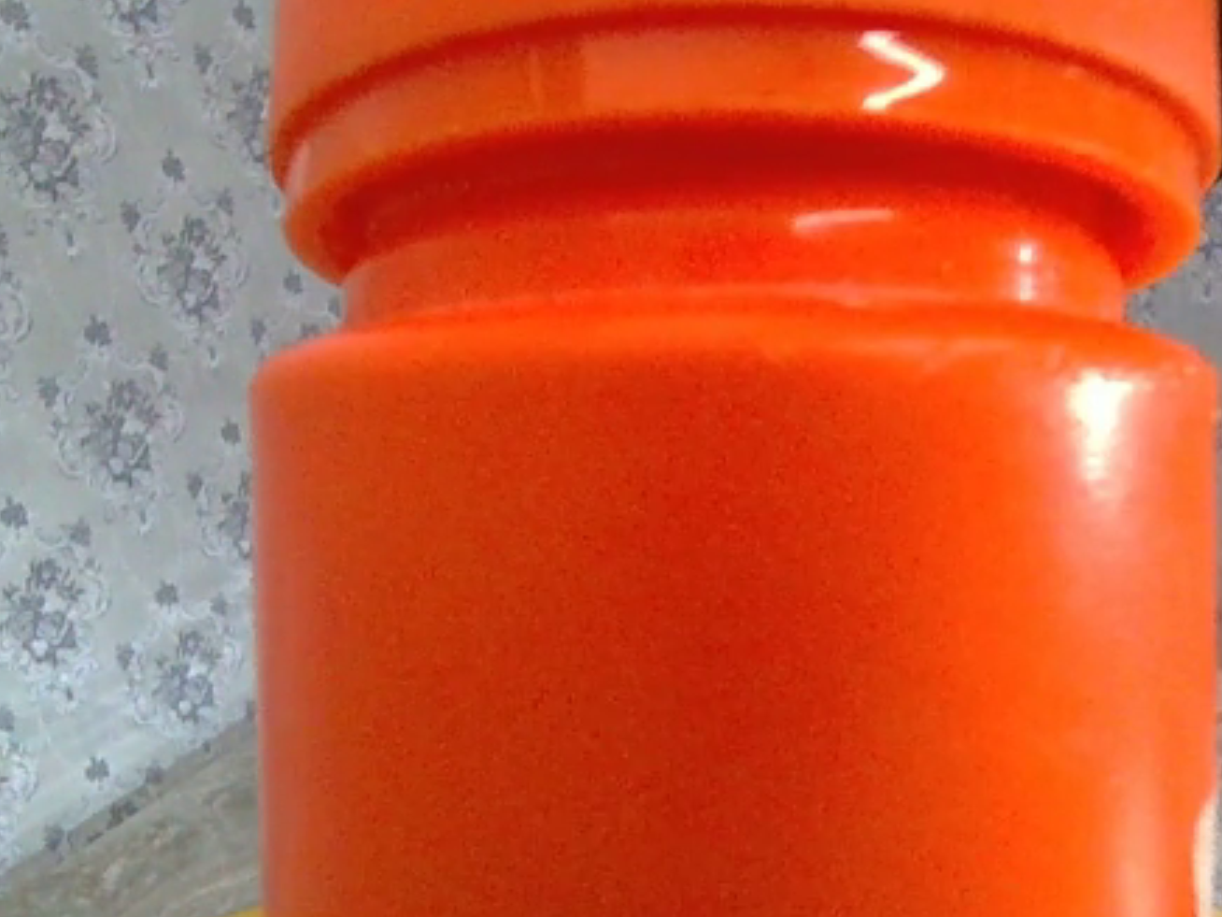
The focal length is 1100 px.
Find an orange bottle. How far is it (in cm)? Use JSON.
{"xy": [741, 607], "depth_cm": 4.3}
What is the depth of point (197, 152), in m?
0.523
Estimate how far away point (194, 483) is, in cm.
54.5
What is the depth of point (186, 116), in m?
0.516
